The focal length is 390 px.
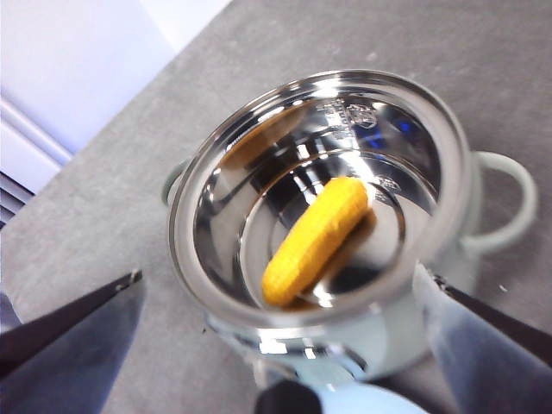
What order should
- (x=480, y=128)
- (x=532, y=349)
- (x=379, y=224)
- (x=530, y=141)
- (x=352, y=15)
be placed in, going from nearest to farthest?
(x=532, y=349) < (x=379, y=224) < (x=530, y=141) < (x=480, y=128) < (x=352, y=15)

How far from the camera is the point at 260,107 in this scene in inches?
14.56

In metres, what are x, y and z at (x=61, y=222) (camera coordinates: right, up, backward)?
(-0.353, -0.027, -0.623)

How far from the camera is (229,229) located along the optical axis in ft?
1.238

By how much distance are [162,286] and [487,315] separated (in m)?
0.429

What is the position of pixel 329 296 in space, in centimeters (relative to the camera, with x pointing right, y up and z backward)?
(4.0, -7.9, -34.1)

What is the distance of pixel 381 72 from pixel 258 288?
0.705ft

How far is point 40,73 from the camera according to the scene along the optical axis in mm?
1147

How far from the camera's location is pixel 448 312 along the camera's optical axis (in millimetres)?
111

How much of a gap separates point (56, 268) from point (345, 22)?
57.9 cm

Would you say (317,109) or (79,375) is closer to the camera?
(79,375)

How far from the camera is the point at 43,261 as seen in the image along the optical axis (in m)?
0.585

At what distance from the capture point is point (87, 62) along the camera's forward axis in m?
1.209

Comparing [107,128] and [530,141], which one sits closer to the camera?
[530,141]

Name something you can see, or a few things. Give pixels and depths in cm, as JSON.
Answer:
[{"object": "open steamer", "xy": [289, 193], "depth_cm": 41.0}, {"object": "corn", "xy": [316, 239], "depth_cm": 32.5}]

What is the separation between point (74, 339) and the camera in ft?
0.298

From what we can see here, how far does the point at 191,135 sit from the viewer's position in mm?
620

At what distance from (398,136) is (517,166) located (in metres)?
0.111
